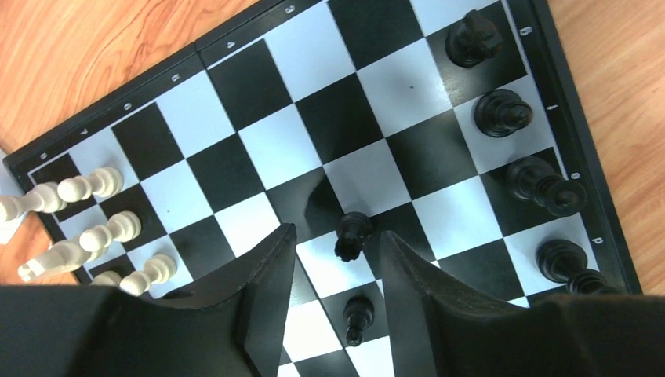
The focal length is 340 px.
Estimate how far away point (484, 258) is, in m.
0.157
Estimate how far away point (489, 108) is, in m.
0.134
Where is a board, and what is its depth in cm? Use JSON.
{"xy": [299, 123], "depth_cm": 15.8}
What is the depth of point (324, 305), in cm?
17.8
